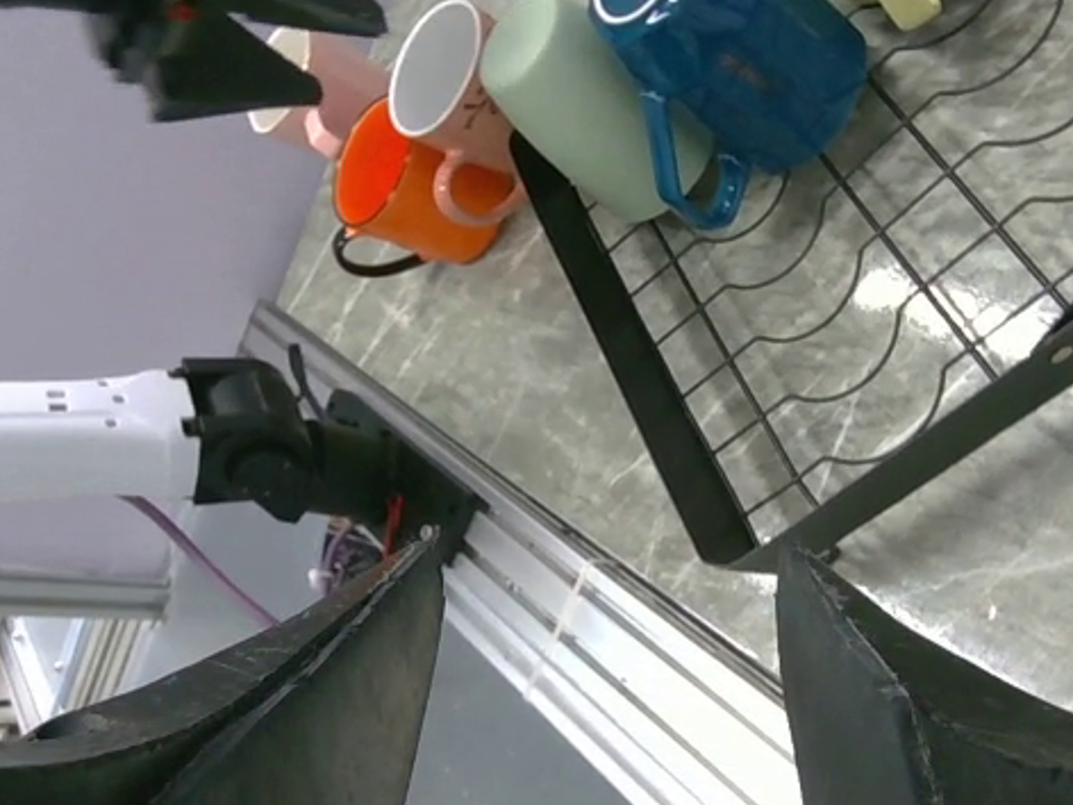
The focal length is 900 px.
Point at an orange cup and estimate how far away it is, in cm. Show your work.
Position in the image: (387, 196)
Edges: (337, 167), (481, 255)
Size in pixels = √((481 − 337)² + (255 − 167)²) = 169 px
Physical size ≈ 11.1 cm
Depth = focal length × physical size / size in pixels = 900 × 11.1 / 169 = 59.1 cm
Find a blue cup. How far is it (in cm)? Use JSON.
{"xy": [721, 32], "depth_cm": 35.0}
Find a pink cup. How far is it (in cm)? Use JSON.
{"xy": [444, 108], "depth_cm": 52.3}
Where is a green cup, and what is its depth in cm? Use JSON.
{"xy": [555, 78], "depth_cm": 39.1}
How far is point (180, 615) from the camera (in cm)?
81.7
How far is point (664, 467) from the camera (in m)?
0.393
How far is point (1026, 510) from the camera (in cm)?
35.1
